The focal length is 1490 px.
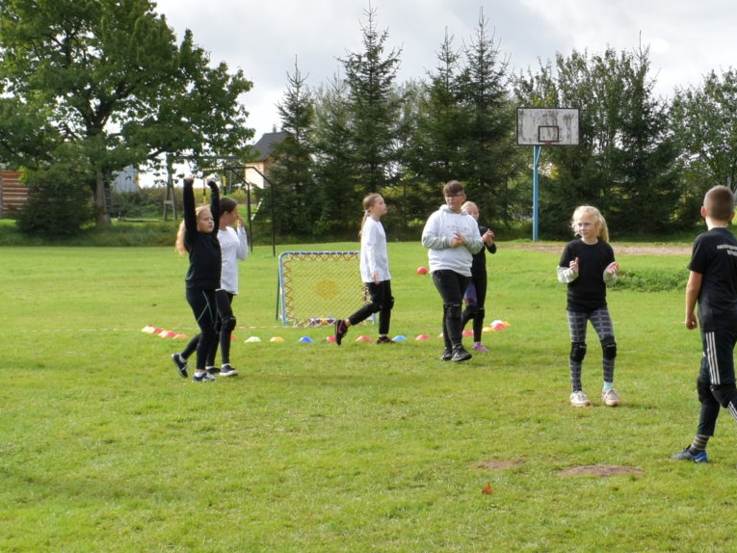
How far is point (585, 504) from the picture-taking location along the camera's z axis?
851 cm

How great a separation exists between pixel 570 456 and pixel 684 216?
168 feet

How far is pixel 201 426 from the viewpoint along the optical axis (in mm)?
11790

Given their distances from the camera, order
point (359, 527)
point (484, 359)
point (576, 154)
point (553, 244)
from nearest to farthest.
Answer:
point (359, 527), point (484, 359), point (553, 244), point (576, 154)

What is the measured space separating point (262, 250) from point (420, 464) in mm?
40239

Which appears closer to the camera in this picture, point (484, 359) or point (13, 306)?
point (484, 359)

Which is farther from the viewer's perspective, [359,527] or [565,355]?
[565,355]

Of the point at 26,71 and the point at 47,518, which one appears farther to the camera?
the point at 26,71

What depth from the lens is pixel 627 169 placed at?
58.4m

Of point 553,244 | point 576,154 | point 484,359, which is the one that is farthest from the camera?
point 576,154

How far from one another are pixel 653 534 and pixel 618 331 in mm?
11102

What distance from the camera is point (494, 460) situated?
32.9 feet

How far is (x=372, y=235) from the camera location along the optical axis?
640 inches

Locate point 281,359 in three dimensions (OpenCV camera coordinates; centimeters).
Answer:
(-89, 90, 1630)

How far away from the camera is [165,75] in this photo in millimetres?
65196

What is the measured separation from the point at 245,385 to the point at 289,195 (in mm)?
44634

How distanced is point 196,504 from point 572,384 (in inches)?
196

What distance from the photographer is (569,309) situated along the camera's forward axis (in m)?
12.0

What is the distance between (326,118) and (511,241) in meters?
10.1

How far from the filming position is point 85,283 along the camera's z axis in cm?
3096

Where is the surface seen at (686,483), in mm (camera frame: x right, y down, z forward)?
(1959, 1274, 9004)

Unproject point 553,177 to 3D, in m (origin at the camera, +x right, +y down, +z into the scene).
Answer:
(7.13, -3.80, 57.15)

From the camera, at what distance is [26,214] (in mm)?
58462
